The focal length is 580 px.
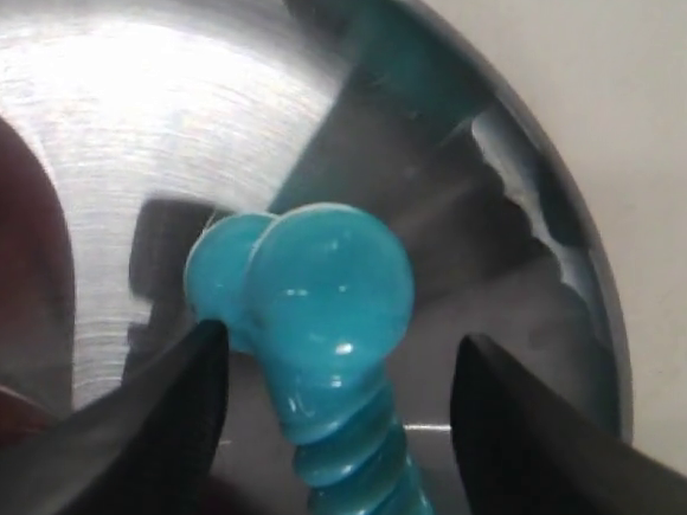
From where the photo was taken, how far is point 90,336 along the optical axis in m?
0.138

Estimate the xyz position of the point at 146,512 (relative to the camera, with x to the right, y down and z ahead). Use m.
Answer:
(-0.024, 0.031, 0.074)

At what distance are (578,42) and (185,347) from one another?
12.5cm

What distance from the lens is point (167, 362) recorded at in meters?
0.097

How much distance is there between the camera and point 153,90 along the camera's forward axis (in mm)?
129

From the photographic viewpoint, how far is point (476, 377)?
10.6cm

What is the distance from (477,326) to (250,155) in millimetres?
72

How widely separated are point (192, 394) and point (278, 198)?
5.7cm

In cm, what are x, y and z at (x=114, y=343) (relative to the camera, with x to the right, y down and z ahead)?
(-5.4, 2.0, 13.9)

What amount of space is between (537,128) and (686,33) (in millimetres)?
52

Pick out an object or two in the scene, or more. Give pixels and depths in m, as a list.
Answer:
- plate [130,105]: 0.129 m

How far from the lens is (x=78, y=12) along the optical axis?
4.86 inches

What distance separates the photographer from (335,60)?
133 millimetres

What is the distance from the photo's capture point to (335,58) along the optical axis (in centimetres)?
13.3

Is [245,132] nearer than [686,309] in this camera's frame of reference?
Yes

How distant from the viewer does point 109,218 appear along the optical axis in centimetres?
13.3

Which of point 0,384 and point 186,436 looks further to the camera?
point 0,384

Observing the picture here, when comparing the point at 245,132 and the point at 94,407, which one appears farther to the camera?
the point at 245,132
